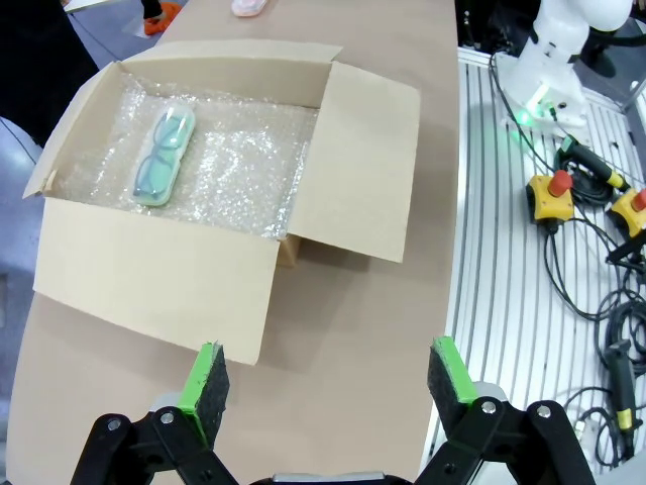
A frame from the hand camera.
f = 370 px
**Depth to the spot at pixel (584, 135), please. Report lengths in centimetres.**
68.2 cm

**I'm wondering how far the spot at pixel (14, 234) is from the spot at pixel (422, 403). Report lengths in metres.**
2.157 m

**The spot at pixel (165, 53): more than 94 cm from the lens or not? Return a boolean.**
false

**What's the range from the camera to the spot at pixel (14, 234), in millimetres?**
1513 mm

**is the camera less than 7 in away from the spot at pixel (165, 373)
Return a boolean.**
false

